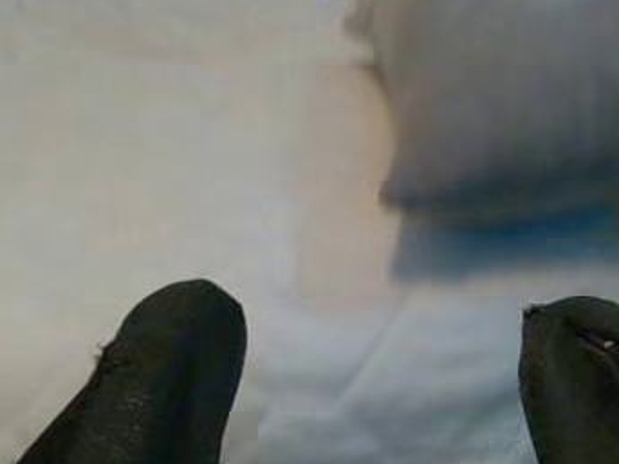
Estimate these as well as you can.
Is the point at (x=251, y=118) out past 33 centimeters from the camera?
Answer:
Yes
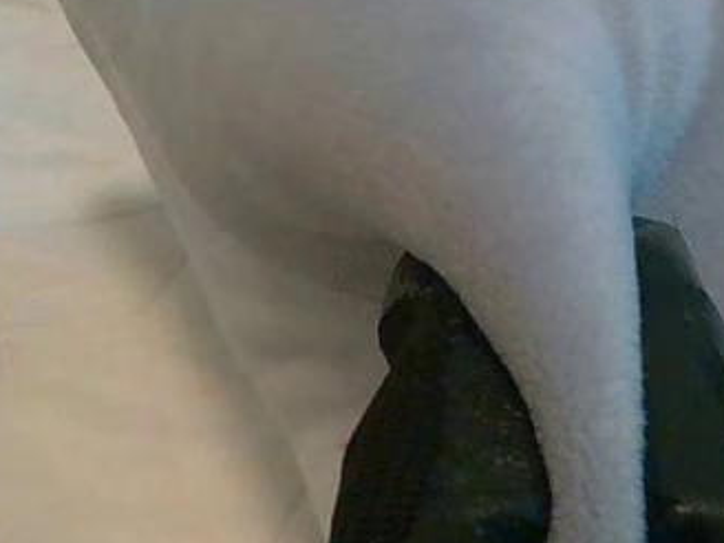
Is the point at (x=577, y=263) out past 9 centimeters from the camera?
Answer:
No
